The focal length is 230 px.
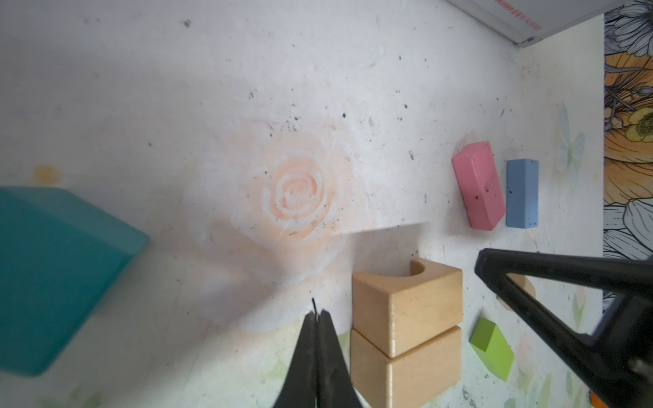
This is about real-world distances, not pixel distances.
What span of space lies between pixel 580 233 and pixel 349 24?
17.18 inches

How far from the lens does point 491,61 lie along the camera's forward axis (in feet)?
0.671

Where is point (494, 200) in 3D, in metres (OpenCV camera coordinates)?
(0.138, 0.003, 0.180)

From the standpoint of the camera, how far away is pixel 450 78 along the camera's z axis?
17.5cm

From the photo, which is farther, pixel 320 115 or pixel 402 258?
pixel 402 258

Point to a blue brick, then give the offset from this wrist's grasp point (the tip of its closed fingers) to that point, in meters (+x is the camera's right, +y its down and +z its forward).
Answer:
(522, 192), offset (0.189, -0.054, 0.117)

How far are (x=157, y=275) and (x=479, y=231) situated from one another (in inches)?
9.01

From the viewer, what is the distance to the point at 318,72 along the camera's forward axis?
0.393 ft

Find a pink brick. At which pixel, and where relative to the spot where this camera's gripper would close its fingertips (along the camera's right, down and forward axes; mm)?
(479, 185), offset (120, -58, 76)

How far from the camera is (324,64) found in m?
0.121

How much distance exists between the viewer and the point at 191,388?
93 millimetres

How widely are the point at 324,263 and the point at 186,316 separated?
0.214 feet

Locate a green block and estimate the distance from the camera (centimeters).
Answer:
(491, 347), 18.6 centimeters

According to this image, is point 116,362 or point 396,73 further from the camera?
point 396,73

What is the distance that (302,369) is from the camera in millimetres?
66

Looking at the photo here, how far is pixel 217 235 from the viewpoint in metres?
0.098

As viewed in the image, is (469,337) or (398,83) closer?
(398,83)

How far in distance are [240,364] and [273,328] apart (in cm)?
1.9

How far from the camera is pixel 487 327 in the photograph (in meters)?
0.192

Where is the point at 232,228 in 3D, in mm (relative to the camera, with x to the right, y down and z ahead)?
(-38, 13, 100)
